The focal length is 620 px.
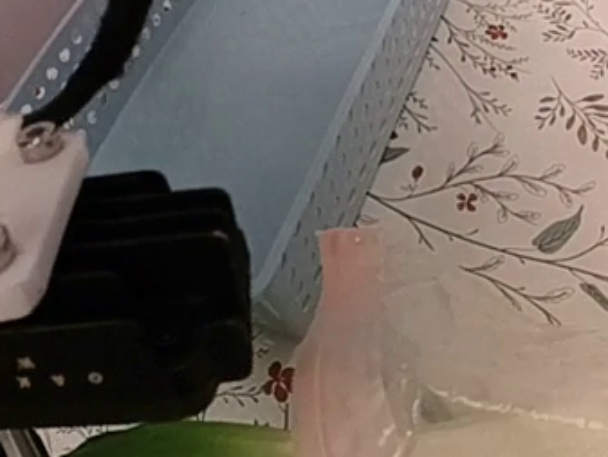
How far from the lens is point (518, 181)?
314 mm

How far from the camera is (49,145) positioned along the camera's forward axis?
8.5 centimetres

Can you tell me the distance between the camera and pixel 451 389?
25.6cm

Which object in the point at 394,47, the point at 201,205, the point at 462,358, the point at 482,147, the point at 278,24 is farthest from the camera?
the point at 278,24

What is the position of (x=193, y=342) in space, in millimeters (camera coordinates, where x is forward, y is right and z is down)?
(73, -13, 14)

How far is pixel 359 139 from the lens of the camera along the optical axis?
0.294 meters

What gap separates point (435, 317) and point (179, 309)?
0.747ft

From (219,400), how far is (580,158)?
23.1 centimetres

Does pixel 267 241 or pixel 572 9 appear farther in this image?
pixel 572 9

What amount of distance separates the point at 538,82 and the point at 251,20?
0.667 ft

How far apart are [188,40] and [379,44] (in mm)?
204

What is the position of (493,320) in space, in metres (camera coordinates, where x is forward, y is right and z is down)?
(0.282, 0.090, 0.043)

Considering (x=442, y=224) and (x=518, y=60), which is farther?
(x=518, y=60)

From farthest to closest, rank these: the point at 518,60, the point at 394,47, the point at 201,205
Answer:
1. the point at 518,60
2. the point at 394,47
3. the point at 201,205

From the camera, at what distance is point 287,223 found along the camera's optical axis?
238mm

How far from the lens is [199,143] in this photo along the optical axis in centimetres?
38.1

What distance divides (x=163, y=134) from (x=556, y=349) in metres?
0.272

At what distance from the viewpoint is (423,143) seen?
0.341 meters

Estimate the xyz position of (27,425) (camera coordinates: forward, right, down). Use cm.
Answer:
(7.8, -4.0, 2.7)

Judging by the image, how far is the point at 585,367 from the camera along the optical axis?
254 millimetres

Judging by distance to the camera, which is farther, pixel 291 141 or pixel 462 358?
pixel 291 141

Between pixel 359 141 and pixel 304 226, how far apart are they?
2.66 inches

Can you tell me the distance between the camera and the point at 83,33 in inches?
14.55
